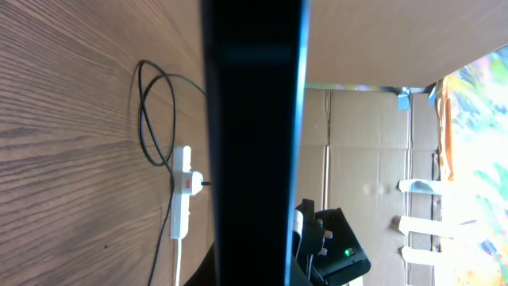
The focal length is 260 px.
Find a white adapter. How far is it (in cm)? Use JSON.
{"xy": [187, 179], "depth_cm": 55.4}
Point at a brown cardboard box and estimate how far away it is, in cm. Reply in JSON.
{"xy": [382, 141], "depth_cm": 95.1}
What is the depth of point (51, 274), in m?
0.244
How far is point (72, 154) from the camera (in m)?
0.267
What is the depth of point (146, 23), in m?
0.420
